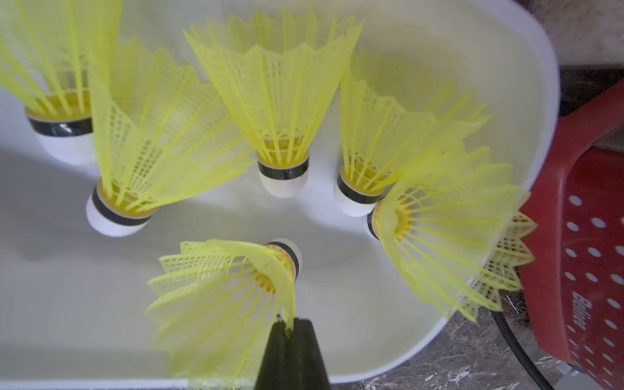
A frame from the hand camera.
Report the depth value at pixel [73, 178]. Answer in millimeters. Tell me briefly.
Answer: Pixel [73, 178] lies at roughly 116 millimeters from the camera.
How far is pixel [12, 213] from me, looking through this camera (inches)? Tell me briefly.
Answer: The camera is separated from pixel [12, 213] by 4.4 inches.
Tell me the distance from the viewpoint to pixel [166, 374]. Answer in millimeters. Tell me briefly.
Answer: Looking through the camera, pixel [166, 374] is about 105 millimeters away.
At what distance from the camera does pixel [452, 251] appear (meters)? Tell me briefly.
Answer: Looking through the camera, pixel [452, 251] is about 0.139 meters away.
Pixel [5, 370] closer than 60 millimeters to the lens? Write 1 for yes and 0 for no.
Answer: 0
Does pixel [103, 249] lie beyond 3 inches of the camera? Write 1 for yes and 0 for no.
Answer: 1
